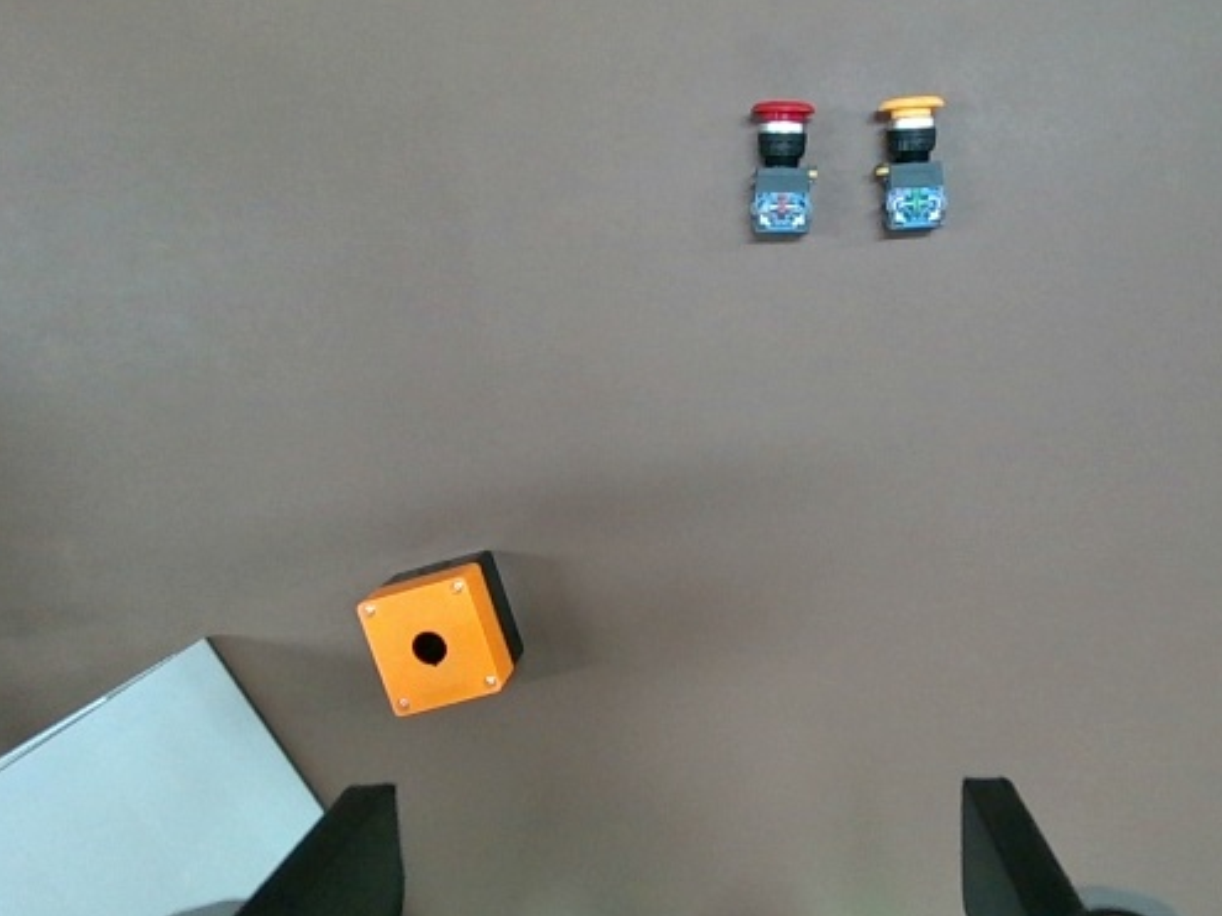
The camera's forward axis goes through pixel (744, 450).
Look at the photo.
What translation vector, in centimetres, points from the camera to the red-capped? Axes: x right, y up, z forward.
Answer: (1.5, 20.2, 56.8)
